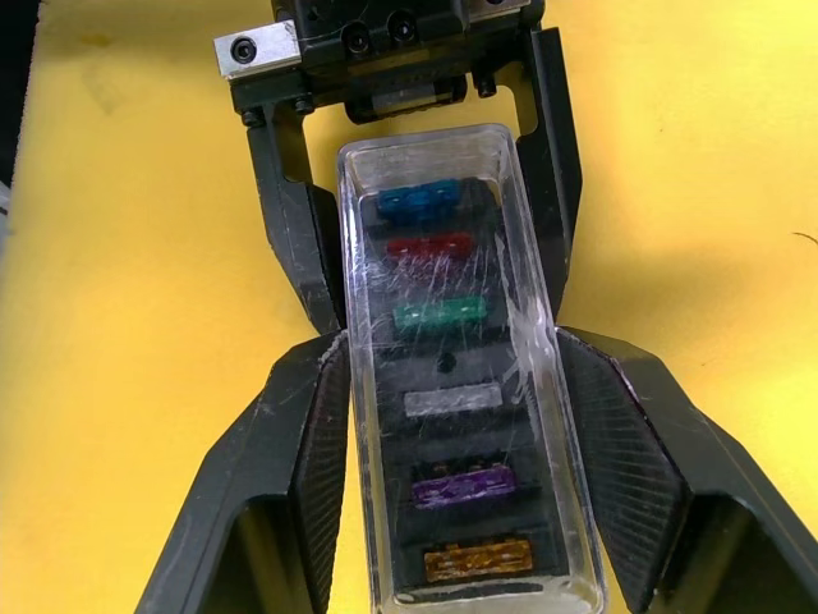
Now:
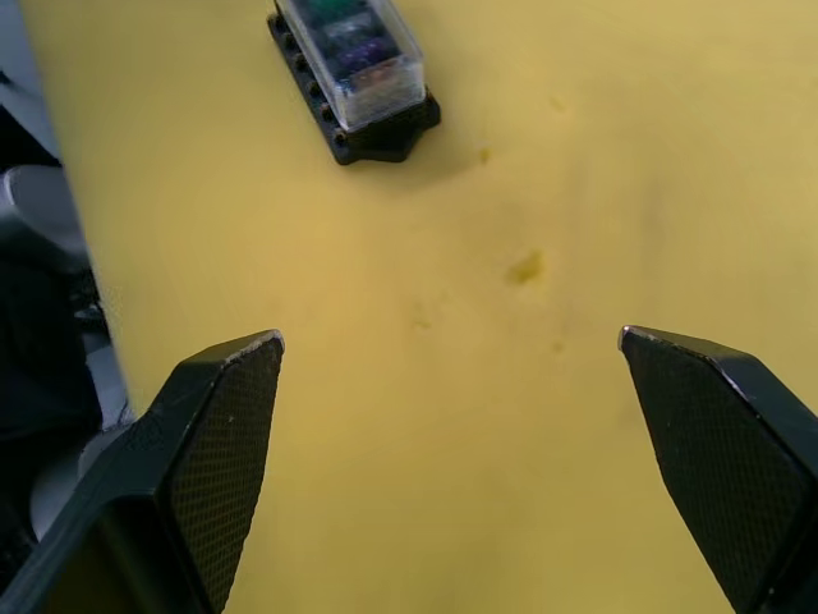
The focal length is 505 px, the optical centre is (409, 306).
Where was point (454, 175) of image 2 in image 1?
out of view
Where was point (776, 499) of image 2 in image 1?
on the gripper
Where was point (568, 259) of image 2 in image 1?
out of view
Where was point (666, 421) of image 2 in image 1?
on the gripper
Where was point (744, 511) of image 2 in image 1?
on the gripper
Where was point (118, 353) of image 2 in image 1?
out of view
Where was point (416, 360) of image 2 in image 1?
out of view
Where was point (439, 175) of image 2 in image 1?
out of view
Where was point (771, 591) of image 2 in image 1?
on the gripper
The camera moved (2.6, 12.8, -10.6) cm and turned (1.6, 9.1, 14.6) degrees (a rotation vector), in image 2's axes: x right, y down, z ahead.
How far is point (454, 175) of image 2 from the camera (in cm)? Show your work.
Match in image 1: out of view, so can't triangulate
Depth by eye ~ 22.0 cm
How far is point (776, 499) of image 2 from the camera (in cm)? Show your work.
Match in image 1: it moves with the camera, so can't triangulate
Depth by eye ~ 6.1 cm
